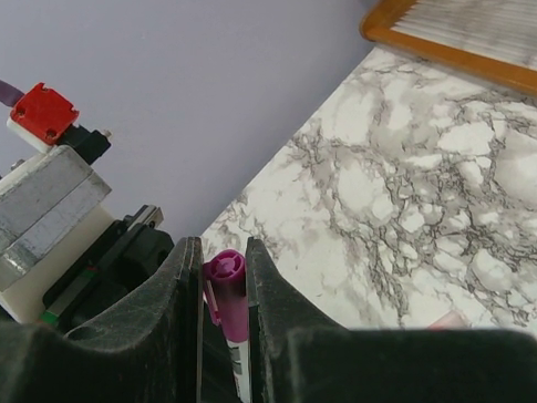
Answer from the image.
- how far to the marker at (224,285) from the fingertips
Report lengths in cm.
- 1.7 cm
